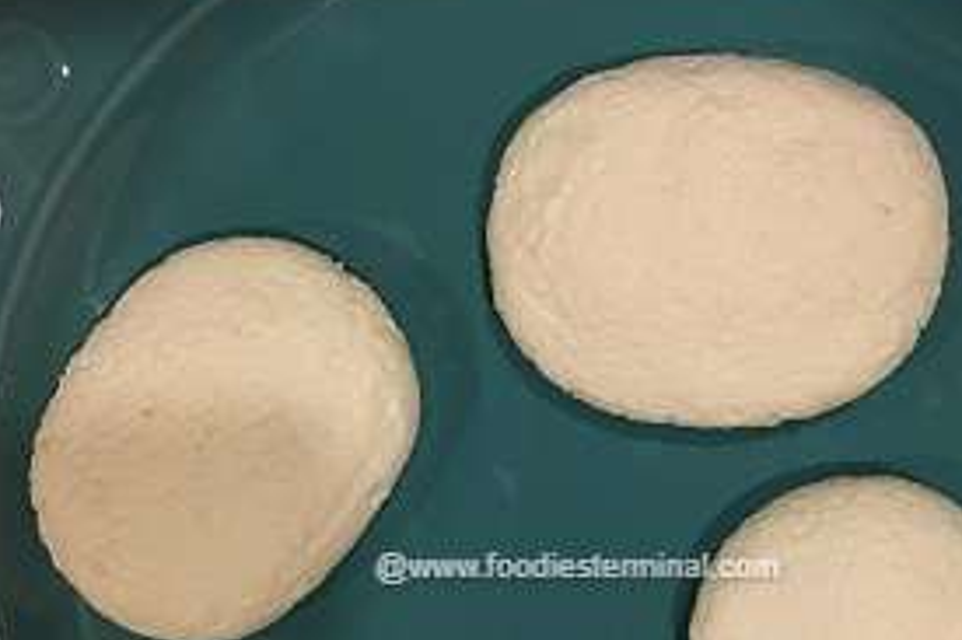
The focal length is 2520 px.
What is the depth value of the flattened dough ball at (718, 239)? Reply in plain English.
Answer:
Looking through the camera, the flattened dough ball at (718, 239) is about 38.4 cm away.
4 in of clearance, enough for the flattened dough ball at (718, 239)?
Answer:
yes
